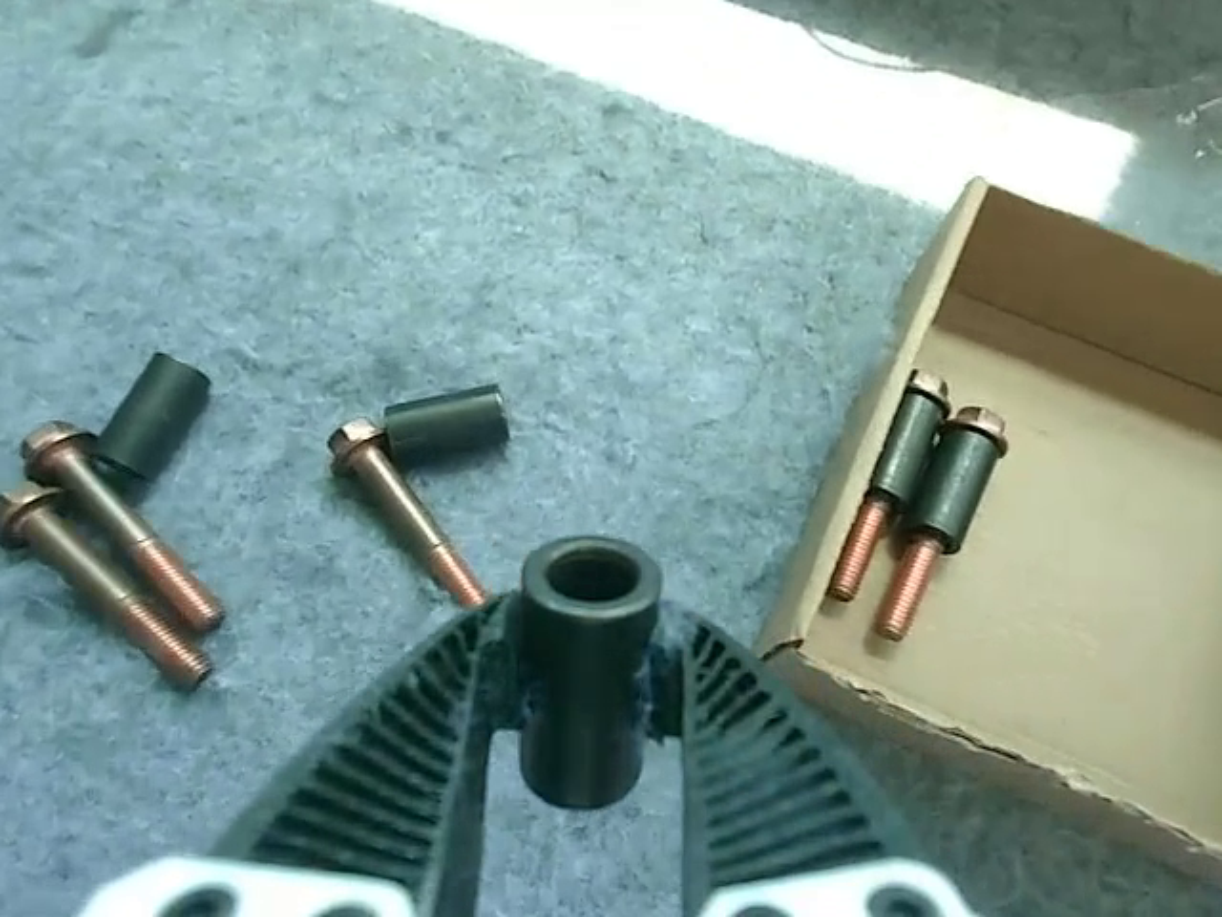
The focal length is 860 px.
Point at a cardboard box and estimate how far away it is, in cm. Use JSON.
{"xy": [1098, 287], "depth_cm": 26.7}
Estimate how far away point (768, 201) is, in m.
0.307
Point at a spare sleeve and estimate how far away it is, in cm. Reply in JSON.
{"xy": [155, 413], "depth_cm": 24.6}
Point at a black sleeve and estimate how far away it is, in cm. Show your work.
Pixel: (589, 690)
Edge pixels: (574, 807), (593, 538)
Span in the image = sqrt((593 - 574)**2 + (807 - 538)**2) = 270 px
Real span ~ 3.8 cm
Distance = focal length * real span / span in the image = 860 * 3.8 / 270 = 12.1 cm
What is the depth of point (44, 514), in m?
0.235
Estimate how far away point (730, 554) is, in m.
0.256
